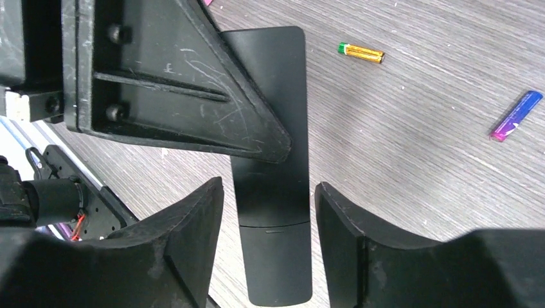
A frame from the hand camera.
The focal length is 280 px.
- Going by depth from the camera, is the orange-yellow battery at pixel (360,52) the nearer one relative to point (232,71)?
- No
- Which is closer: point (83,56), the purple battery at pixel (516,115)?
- Point (83,56)
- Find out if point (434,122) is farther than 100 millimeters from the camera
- Yes
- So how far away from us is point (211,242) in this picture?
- ~12.4 centimeters
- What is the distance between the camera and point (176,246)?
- ~7.9 centimeters
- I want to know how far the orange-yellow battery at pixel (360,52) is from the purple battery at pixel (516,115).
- ~13.3 centimeters
